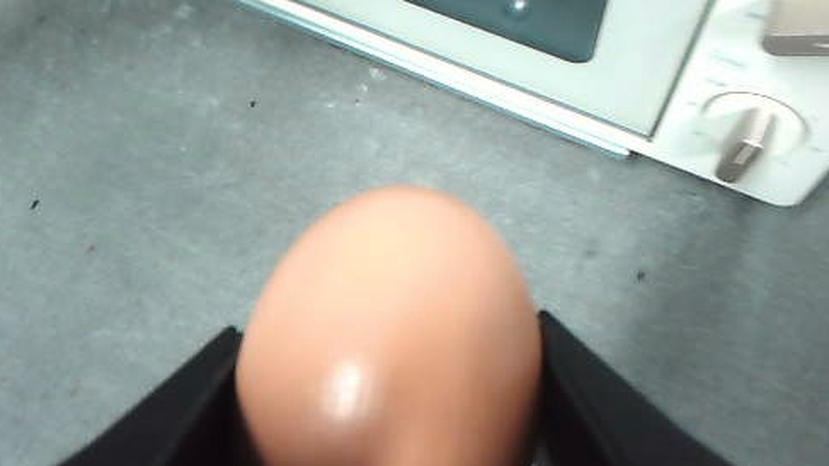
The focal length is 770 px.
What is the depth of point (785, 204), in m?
0.362
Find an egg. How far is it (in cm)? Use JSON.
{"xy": [390, 356], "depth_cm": 8.7}
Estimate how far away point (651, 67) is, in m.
0.303
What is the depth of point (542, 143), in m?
0.389
